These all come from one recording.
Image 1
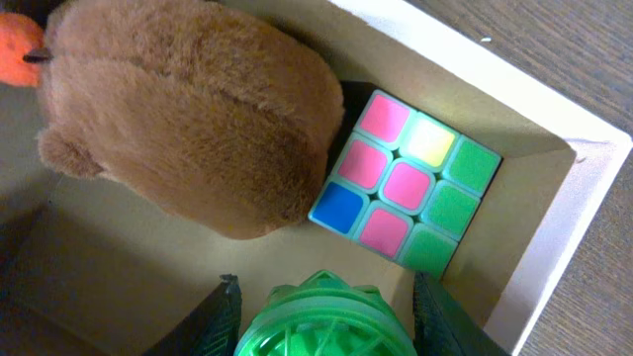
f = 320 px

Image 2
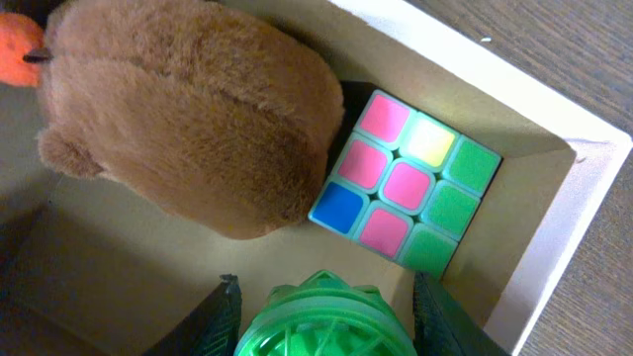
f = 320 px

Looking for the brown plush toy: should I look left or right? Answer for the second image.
left
